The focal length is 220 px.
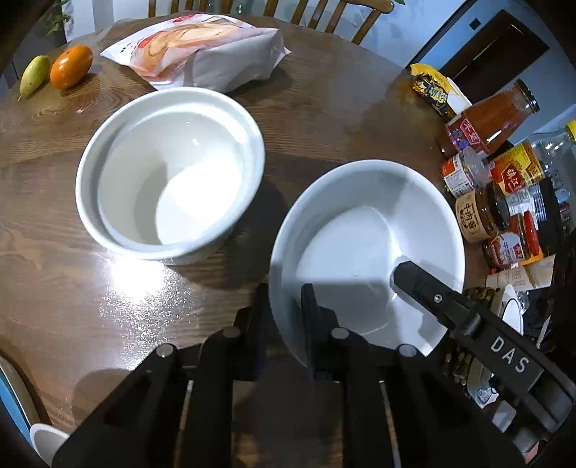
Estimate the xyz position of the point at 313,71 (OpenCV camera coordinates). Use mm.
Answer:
(29, -198, 212)

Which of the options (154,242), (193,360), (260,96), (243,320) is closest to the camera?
(193,360)

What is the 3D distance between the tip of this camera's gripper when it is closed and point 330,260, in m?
0.032

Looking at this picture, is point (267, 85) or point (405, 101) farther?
point (405, 101)

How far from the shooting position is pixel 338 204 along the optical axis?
0.408 ft

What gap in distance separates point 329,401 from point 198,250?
0.446ft

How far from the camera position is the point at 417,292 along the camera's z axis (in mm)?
108

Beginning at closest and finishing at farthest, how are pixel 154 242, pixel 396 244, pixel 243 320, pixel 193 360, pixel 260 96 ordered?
pixel 193 360, pixel 243 320, pixel 154 242, pixel 396 244, pixel 260 96

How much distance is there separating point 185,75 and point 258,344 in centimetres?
16.7

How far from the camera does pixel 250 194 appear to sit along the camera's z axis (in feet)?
0.254

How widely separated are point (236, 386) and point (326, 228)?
113 millimetres

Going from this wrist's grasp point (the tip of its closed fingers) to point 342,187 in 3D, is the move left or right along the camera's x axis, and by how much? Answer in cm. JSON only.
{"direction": "right", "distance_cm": 2.7}

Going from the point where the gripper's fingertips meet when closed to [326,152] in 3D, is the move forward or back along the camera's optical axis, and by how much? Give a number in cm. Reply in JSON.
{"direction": "forward", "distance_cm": 4.6}

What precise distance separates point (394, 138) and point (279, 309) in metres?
0.227

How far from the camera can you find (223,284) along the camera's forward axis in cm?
12.5

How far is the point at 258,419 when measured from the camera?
105 mm

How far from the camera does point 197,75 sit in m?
0.115

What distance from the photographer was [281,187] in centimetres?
15.4

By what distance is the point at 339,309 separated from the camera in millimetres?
127

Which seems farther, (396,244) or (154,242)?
(396,244)

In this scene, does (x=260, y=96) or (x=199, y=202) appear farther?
(x=260, y=96)

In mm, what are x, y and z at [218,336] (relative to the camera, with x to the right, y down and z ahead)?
(-26, 38, 73)

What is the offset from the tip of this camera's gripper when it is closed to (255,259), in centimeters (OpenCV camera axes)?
(-2.1, -2.0, 0.4)

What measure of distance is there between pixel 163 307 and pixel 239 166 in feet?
0.299

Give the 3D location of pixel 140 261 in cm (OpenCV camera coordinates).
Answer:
(-9.1, 1.6, 11.2)

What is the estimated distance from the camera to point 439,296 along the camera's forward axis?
0.304ft

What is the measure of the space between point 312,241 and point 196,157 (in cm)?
8.4
